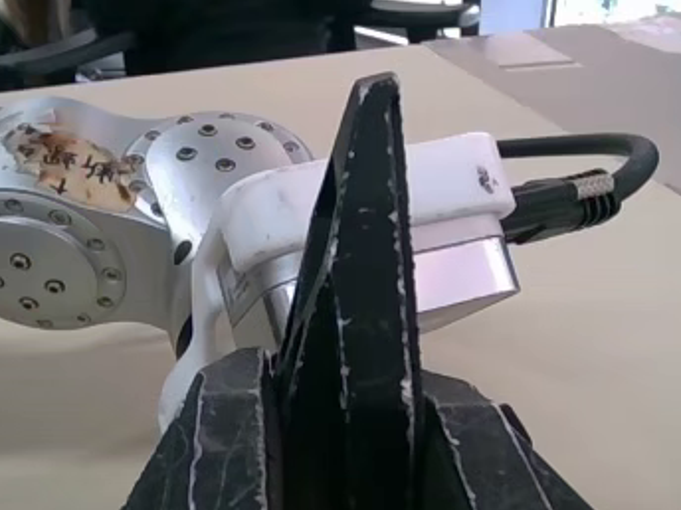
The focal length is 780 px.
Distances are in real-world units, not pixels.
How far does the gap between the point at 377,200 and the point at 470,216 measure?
4.9 centimetres

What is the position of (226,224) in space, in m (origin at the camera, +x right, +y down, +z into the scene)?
(-0.020, -0.005, 0.134)

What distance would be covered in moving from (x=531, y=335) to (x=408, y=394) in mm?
217

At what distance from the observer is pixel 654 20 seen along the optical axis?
72.8 cm

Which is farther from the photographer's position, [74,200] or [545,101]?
[545,101]

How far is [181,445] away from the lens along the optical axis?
70 millimetres

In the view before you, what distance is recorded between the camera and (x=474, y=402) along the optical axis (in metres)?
0.08

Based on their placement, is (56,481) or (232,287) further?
(56,481)

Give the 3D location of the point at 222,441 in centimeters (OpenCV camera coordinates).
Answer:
(-1.1, 1.7, 6.9)

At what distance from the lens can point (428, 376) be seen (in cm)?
8.6

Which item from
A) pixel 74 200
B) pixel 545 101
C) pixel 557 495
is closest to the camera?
pixel 557 495

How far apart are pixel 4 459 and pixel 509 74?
467 mm

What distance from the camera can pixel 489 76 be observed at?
1.912ft

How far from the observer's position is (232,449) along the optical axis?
0.07 m

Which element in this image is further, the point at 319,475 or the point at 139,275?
the point at 139,275

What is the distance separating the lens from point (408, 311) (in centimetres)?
7.9

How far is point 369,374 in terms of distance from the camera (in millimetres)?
75

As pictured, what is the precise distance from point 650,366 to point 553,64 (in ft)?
1.30

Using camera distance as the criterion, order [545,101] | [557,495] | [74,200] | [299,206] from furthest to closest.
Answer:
[545,101], [74,200], [299,206], [557,495]

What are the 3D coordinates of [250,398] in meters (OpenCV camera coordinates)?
(-0.009, 0.014, 0.076)

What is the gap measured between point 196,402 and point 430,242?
63 millimetres

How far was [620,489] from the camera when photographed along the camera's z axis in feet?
0.71

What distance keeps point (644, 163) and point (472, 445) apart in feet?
0.39
